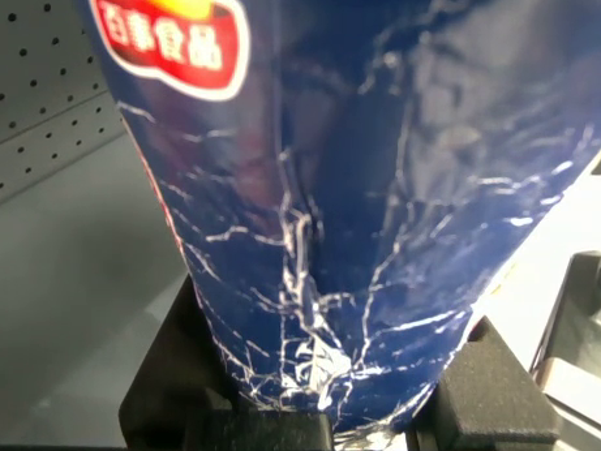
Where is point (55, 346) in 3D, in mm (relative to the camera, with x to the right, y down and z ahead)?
(-170, 83, 293)

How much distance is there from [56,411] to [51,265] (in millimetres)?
111

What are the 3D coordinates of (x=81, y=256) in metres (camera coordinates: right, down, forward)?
(-0.174, 0.024, 0.338)

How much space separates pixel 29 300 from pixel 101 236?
0.07 m

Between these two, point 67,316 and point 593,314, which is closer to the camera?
point 67,316

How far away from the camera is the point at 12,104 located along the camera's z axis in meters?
0.30

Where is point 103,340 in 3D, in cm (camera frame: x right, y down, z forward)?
(-14.1, 8.2, 30.4)

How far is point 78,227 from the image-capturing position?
1.160 ft

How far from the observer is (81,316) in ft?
1.02

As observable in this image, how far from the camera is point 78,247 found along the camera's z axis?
34.3 cm

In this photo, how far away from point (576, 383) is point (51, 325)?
469 millimetres

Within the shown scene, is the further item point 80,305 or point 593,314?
point 593,314

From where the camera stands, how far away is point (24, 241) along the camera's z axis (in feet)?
1.09

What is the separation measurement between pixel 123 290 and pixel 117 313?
0.78 inches

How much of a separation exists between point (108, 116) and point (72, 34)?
0.09m

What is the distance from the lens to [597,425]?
1.338 feet

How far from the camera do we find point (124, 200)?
0.38m

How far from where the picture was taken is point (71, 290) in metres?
0.32

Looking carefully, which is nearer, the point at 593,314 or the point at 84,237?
the point at 84,237

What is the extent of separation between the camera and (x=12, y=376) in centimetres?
27.5
